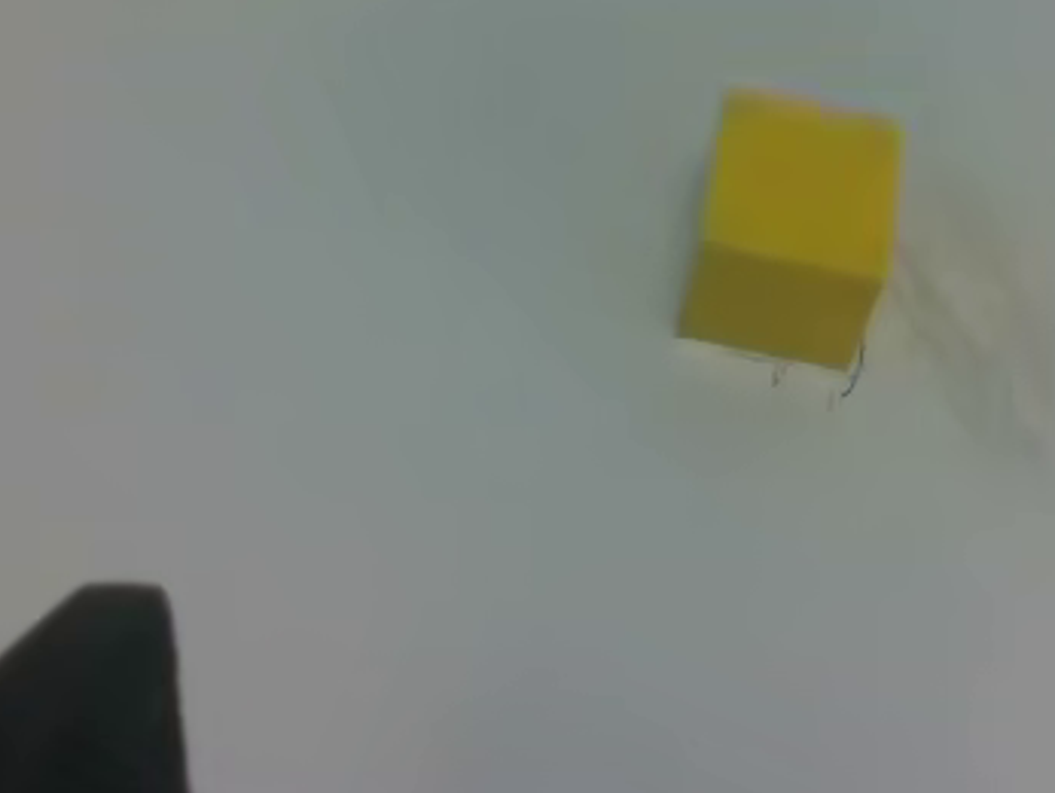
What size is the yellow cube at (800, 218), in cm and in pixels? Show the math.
Physical size: about 5.4 cm
Edges: (772, 356), (823, 108)
Apparent size = sqrt((823 - 772)^2 + (356 - 108)^2) = 253 px
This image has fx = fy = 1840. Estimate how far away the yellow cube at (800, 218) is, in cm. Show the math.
Distance from the camera = focal length * physical size / apparent size = 1840 * 5.4 / 253 = 39.3 cm
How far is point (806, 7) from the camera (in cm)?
45.1
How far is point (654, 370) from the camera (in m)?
0.39
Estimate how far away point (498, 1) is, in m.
0.44
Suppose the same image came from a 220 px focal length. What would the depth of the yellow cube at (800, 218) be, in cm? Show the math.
Distance from the camera = focal length * physical size / apparent size = 220 * 5.4 / 253 = 4.7 cm
